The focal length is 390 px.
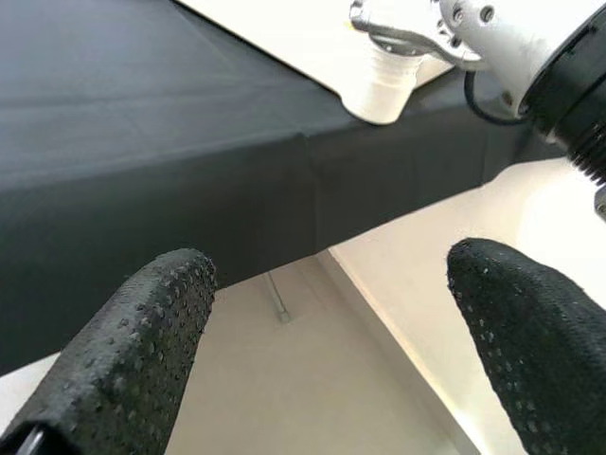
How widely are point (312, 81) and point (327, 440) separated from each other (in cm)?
72.4

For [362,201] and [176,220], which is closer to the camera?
[176,220]

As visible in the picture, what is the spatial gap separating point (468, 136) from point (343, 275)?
0.62 metres

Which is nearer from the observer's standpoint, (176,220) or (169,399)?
(169,399)

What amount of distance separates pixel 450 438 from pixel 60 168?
36.59 inches

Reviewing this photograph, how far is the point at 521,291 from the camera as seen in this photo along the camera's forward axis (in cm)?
7.4

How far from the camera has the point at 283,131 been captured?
27.2 cm

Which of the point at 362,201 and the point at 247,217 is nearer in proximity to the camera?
the point at 247,217

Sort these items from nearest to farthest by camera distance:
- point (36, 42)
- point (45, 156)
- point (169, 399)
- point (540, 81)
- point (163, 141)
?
point (169, 399) < point (540, 81) < point (45, 156) < point (163, 141) < point (36, 42)

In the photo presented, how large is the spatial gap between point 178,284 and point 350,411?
857 millimetres

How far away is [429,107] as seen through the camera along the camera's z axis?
0.35 meters

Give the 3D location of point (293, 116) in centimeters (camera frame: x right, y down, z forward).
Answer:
(-1.0, -8.5, 29.0)

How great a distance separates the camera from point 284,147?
266mm

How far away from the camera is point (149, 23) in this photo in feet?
1.15

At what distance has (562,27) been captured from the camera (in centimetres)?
14.4

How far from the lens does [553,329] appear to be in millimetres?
65

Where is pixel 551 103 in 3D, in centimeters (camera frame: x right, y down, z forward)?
(10.1, -5.2, 15.8)

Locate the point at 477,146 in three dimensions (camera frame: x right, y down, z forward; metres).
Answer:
(0.180, -0.086, 0.403)

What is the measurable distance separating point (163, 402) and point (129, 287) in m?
0.02

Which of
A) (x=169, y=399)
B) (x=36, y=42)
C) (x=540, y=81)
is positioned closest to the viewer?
(x=169, y=399)

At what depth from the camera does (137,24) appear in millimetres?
344

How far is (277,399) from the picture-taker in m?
0.82
